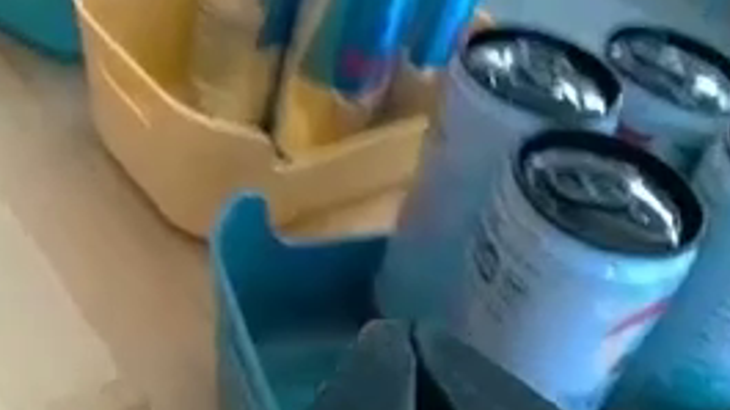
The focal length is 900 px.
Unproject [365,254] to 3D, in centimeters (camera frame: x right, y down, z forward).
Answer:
(0.0, 2.0, 37.1)

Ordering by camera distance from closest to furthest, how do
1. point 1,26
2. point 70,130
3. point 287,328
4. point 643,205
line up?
1. point 643,205
2. point 287,328
3. point 70,130
4. point 1,26

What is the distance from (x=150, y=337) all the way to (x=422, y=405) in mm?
302

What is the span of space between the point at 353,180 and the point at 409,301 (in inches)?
4.93

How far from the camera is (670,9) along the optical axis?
3.027 m

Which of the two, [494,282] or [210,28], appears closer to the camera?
[494,282]

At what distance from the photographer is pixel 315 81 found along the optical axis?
0.427 metres

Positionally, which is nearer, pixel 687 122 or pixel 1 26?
pixel 687 122

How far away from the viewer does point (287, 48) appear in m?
0.440

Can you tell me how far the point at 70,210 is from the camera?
0.417 metres

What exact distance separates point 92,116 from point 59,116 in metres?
0.017

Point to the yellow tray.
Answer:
[155,67]

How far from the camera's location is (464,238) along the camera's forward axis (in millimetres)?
302

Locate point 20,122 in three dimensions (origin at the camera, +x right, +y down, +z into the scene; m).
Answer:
(-0.178, -0.043, 0.457)

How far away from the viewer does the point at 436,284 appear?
12.44 inches

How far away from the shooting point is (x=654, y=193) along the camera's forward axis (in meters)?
0.259

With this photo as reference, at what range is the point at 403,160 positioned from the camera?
463 millimetres

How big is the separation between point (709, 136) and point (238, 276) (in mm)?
175
